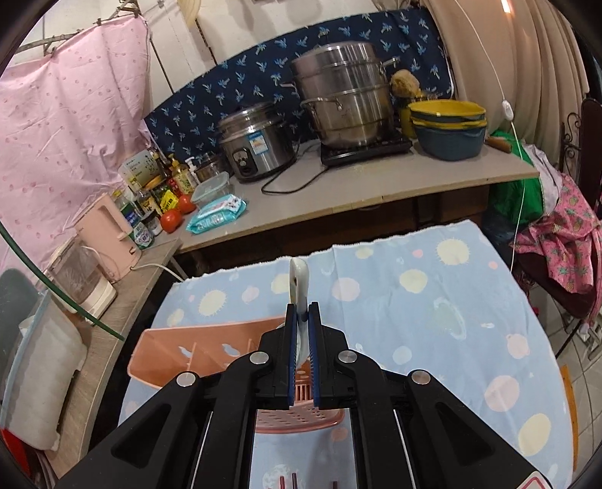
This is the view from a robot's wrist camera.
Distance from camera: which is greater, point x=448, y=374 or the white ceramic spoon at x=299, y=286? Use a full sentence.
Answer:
Depth comparison of point x=448, y=374 and the white ceramic spoon at x=299, y=286: the farther is point x=448, y=374.
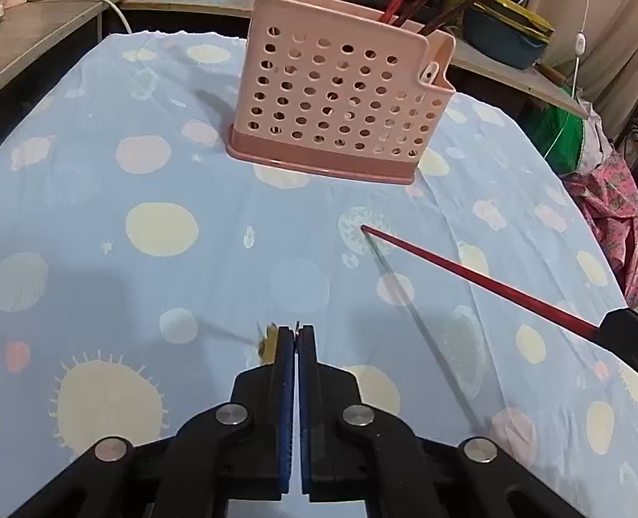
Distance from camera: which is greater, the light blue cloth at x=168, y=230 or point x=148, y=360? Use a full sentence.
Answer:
Depth comparison of the light blue cloth at x=168, y=230 and point x=148, y=360: the farther is the light blue cloth at x=168, y=230.
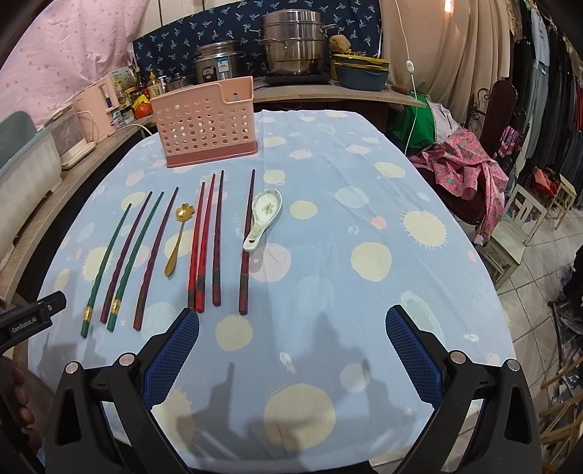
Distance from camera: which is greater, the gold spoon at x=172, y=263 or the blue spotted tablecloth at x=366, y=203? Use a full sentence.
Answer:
Depth comparison of the gold spoon at x=172, y=263 and the blue spotted tablecloth at x=366, y=203: the farther is the blue spotted tablecloth.
